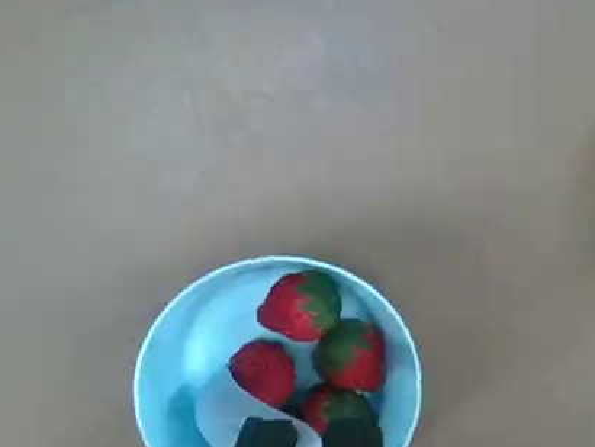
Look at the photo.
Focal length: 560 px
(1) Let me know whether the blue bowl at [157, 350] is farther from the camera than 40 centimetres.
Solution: No
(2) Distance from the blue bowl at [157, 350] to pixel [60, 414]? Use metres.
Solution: About 0.079 metres, straight-line.
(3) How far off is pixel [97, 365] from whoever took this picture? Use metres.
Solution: The camera is 0.272 metres from pixel [97, 365].
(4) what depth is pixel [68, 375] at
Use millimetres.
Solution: Roughly 271 millimetres.
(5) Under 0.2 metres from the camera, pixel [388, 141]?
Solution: No
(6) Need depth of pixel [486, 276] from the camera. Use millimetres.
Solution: About 278 millimetres from the camera.
